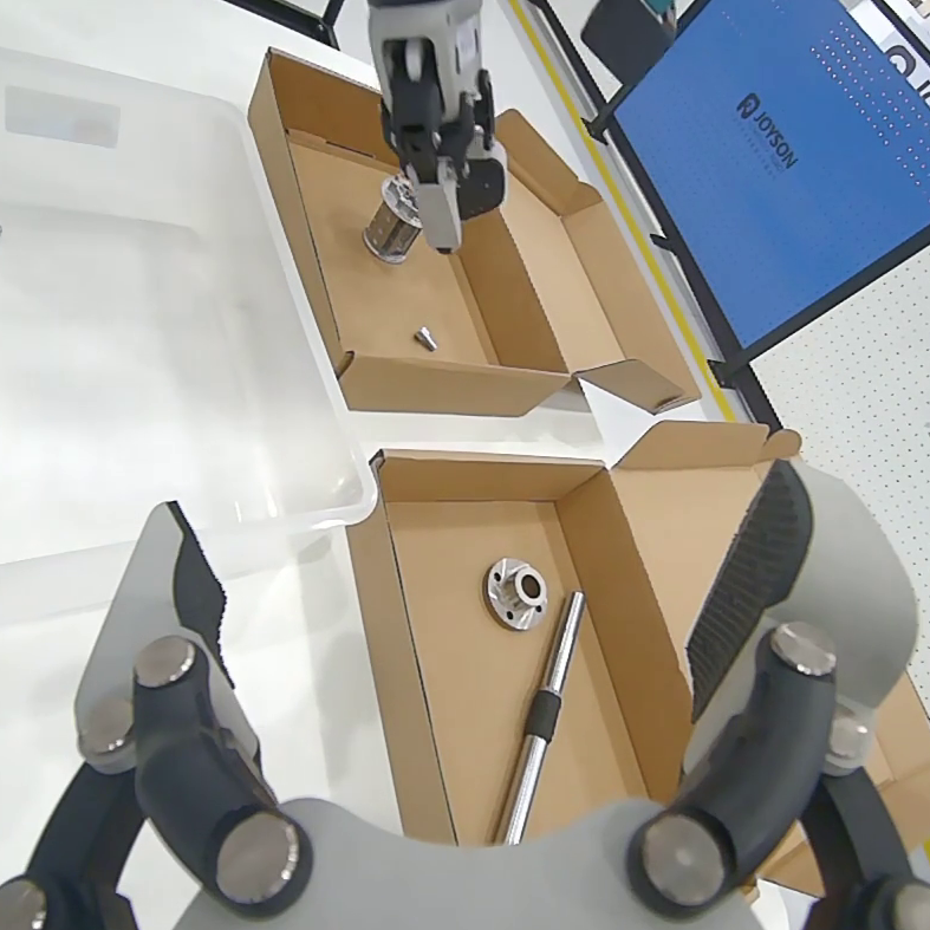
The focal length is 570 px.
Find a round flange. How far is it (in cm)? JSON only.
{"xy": [515, 589], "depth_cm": 41.5}
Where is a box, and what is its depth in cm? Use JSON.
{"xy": [531, 290], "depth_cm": 53.6}
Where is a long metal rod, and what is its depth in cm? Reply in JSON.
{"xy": [546, 702], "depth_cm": 37.6}
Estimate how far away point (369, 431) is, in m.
0.447
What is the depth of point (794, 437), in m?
0.547
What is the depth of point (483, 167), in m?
0.329
